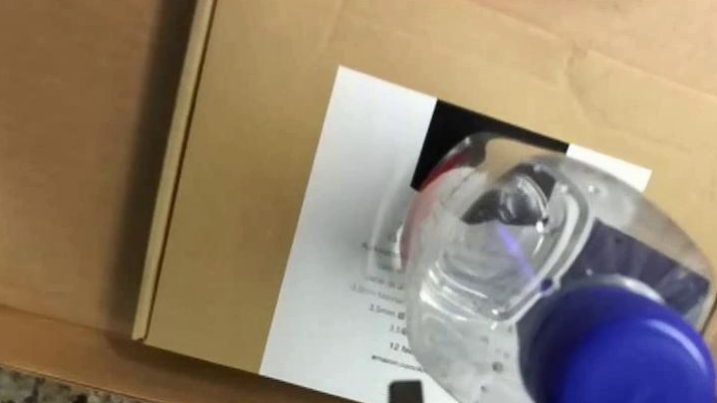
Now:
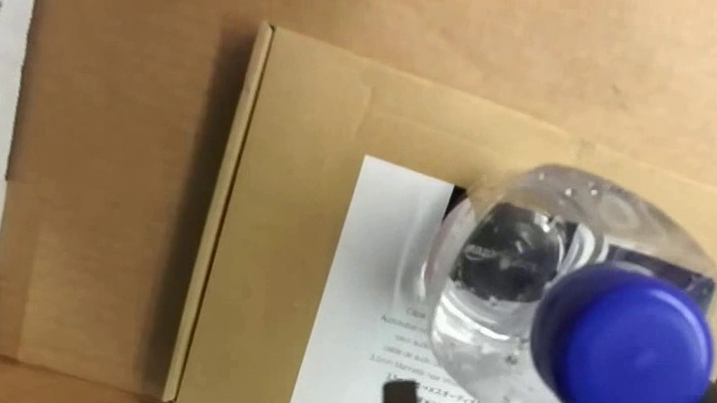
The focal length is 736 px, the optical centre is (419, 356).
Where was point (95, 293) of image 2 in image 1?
[52, 224]
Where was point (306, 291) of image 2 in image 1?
[280, 218]
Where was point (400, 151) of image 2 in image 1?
[376, 61]
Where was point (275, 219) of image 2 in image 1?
[243, 139]
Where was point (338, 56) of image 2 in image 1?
out of view
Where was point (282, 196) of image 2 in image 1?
[250, 113]
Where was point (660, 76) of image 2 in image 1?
out of view
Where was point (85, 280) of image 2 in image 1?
[40, 210]
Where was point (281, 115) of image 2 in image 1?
[245, 20]
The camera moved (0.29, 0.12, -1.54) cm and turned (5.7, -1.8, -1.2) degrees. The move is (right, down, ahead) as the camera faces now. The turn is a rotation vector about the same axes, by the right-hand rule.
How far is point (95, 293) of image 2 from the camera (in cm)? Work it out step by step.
In image 1: (52, 224)
Lens distortion: small
Corrected for the turn = (52, 224) rotated by (-5.7, 1.8, 1.2) degrees = (87, 293)
Shift in x = 87 - 95 = -8 px, too small to triangulate
Depth ≈ 33.3 cm
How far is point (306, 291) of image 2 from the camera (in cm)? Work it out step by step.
In image 1: (280, 218)
Lens distortion: small
Corrected for the turn = (280, 218) rotated by (-5.7, 1.8, 1.2) degrees = (308, 291)
Shift in x = 308 - 306 = 2 px, too small to triangulate
Depth ≈ 31.0 cm
